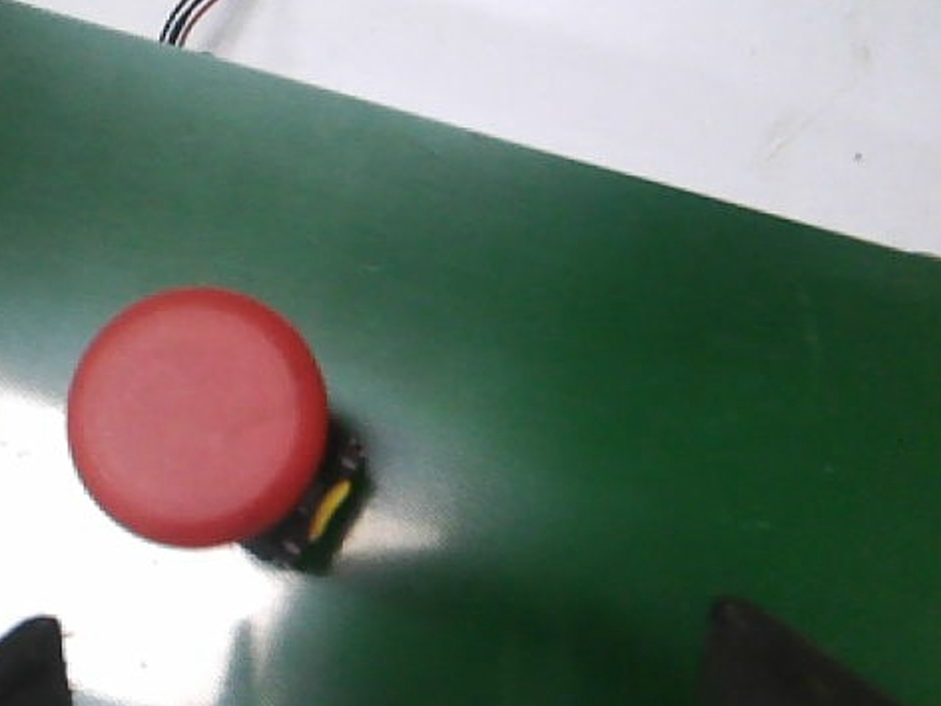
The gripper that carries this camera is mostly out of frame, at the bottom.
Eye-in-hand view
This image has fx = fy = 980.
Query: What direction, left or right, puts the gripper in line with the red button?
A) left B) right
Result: A) left
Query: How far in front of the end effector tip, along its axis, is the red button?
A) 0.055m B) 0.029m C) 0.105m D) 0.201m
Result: B) 0.029m
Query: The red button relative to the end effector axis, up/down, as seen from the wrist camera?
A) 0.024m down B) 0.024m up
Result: B) 0.024m up
